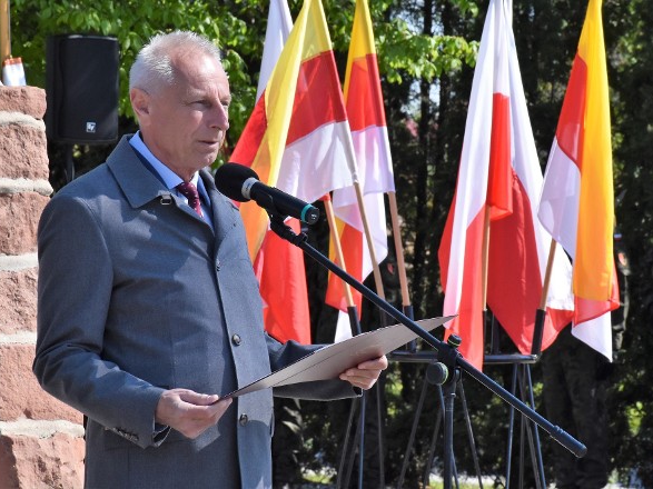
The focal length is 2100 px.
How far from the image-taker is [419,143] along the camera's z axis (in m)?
18.6

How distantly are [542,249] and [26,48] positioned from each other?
22.1ft

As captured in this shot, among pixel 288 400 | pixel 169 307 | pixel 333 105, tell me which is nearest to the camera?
pixel 169 307

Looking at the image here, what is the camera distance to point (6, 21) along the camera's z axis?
846cm

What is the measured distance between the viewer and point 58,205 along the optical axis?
4082 mm

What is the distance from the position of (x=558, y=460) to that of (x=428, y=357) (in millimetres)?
7079

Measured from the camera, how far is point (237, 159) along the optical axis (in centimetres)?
958

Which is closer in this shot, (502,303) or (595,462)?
(502,303)

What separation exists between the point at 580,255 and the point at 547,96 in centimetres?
784

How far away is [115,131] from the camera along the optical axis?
836cm

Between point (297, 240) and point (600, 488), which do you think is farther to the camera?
point (600, 488)

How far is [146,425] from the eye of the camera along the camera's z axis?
3.83 metres

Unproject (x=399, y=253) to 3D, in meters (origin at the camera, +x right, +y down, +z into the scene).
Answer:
(0.34, 0.04, 9.70)

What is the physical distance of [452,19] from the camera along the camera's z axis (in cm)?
1868

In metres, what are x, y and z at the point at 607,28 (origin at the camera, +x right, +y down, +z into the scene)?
(2.36, -1.81, 17.58)

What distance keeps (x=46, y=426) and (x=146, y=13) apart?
10367 millimetres

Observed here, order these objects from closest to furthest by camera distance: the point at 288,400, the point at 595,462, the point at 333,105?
the point at 333,105
the point at 595,462
the point at 288,400

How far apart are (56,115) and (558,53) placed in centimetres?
924

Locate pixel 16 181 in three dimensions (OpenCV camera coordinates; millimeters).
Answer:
(-711, -144, 4808)

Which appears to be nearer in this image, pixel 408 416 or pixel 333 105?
pixel 333 105

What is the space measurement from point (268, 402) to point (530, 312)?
5.88 m

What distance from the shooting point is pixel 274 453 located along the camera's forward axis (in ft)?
57.3

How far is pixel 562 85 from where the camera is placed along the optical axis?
17270mm
